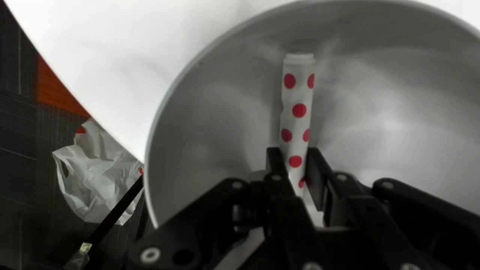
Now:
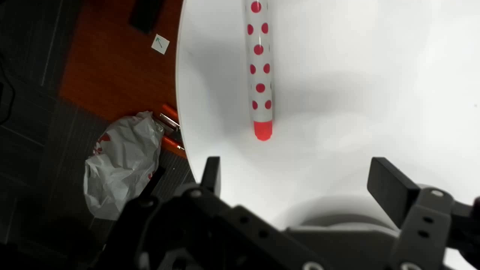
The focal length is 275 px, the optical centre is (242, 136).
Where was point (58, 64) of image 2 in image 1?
[30, 68]
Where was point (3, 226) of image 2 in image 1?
[14, 252]
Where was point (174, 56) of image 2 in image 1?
hidden
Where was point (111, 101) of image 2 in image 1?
hidden
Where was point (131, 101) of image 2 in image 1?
hidden
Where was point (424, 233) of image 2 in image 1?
on the gripper
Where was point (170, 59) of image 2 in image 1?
hidden
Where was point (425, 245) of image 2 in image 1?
on the gripper
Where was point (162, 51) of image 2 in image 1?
hidden
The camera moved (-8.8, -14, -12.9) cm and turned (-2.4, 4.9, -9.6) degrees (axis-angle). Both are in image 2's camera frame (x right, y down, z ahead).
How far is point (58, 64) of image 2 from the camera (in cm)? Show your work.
In image 1: (30, 68)
Lens distortion: small
Corrected for the turn = (30, 68) rotated by (2.4, -4.9, 9.6) degrees = (3, 10)
Shift in x = 3 - 58 = -55 px
Pixels from centre = 3 - 242 = -239 px
Depth = (focal length × move right - pixels from centre × move ahead) / shift = (275 × (-8.8) - (-239) × (-12.9)) / (-55) = (-2420 - 3083.1) / (-55) = -5503.1 / (-55) = 100.1 cm
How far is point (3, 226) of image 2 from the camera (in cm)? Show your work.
In image 1: (14, 252)
Lens distortion: small
Corrected for the turn = (14, 252) rotated by (2.4, -4.9, 9.6) degrees = (-42, 204)
Shift in x = -42 - 3 = -45 px
Pixels from centre = -42 - 242 = -284 px
Depth = (focal length × move right - pixels from centre × move ahead) / shift = (275 × (-8.8) - (-284) × (-12.9)) / (-45) = (-2420 - 3663.6) / (-45) = -6083.6 / (-45) = 135.2 cm
